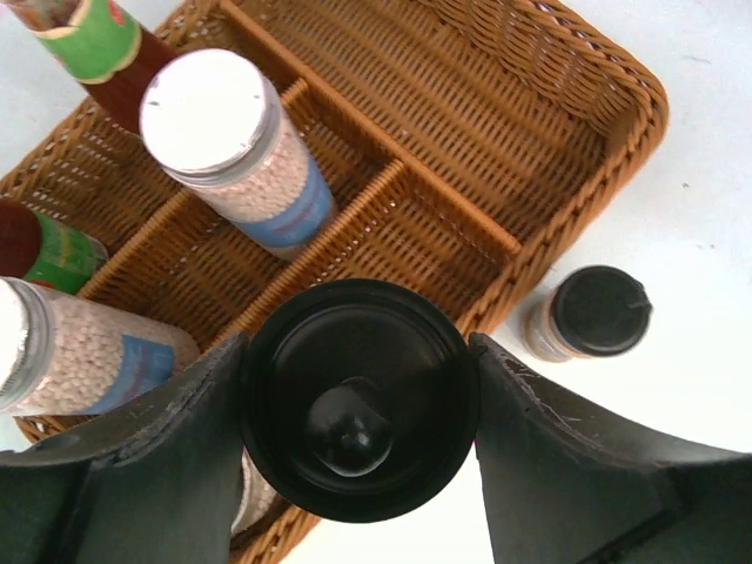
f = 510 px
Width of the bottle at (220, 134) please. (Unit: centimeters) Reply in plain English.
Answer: The physical width of the bottle at (220, 134) comes out to 5.3 cm.
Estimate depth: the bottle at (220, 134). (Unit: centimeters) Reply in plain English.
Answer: The estimated depth of the bottle at (220, 134) from the camera is 20.6 cm.
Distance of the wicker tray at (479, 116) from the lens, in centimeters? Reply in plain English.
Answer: Looking through the camera, the wicker tray at (479, 116) is about 35.0 cm away.
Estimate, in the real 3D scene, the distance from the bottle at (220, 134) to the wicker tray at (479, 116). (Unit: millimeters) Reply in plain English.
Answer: The actual distance between the bottle at (220, 134) and the wicker tray at (479, 116) is close to 207 mm.
